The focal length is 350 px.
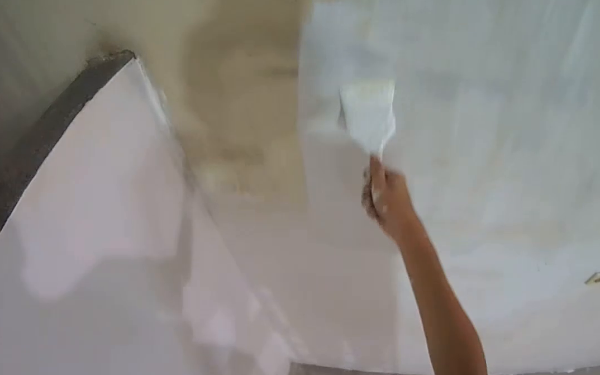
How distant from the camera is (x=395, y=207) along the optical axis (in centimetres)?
44.7

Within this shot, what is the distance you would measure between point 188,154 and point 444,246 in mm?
626

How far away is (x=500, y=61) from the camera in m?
0.432

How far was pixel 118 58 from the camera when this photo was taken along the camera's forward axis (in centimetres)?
52.8

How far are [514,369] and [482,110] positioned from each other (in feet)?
6.713

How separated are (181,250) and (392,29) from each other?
634mm

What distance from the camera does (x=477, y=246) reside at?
764 mm

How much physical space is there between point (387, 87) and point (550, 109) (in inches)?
11.71

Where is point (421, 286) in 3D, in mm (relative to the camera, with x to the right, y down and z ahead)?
(158, 127, 415)

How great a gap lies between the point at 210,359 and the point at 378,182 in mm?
797

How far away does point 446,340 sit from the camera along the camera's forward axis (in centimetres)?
37.8

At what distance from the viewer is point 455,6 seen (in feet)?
1.272

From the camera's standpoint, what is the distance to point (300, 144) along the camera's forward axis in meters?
0.657

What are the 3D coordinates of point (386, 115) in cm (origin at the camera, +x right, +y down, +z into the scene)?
(13.2, -11.0, 50.4)

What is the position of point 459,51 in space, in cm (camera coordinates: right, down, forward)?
(23.3, -20.0, 43.8)

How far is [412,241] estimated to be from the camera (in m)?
0.429

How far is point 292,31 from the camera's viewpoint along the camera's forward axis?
0.464 meters

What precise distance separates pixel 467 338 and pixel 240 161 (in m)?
0.535
